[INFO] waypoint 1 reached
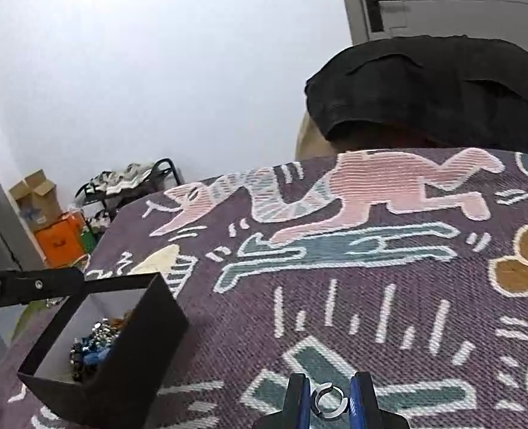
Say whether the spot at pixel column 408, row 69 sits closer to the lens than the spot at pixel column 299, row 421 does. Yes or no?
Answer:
No.
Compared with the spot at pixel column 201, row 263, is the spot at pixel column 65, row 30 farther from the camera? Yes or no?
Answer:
Yes.
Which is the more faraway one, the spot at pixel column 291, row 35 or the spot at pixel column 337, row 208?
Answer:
The spot at pixel column 291, row 35.
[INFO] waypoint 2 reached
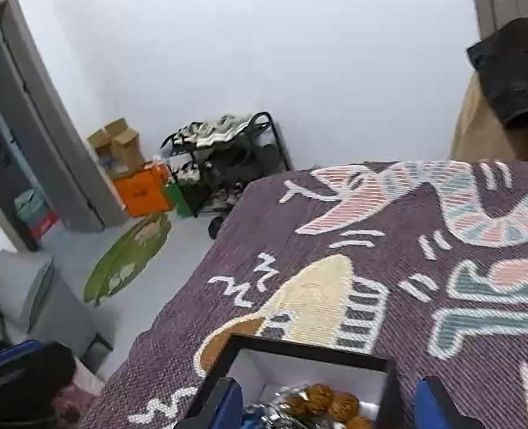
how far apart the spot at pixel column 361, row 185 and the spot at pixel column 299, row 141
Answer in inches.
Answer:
60.5in.
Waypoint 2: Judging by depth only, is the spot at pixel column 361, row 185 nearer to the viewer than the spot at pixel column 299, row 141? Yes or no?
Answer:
Yes.
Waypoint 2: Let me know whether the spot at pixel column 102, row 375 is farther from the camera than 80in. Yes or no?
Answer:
No.
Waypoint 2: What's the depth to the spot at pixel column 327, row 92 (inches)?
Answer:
65.4in.
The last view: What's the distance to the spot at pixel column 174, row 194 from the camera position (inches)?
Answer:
89.7in.
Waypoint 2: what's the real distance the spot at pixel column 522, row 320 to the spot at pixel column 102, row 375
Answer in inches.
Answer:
63.7in.
